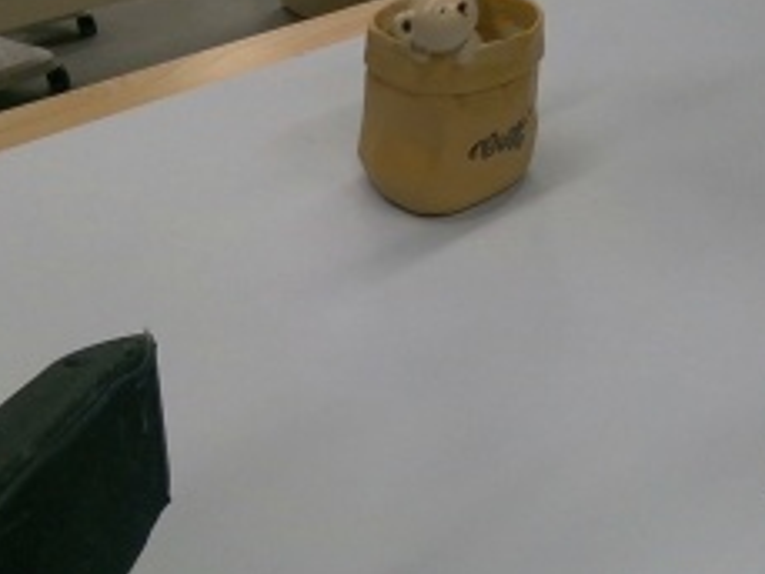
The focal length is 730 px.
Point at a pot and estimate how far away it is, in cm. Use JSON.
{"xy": [452, 101], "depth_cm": 29.9}
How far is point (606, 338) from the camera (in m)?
0.278
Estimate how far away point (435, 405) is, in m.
0.257
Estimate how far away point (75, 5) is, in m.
1.358
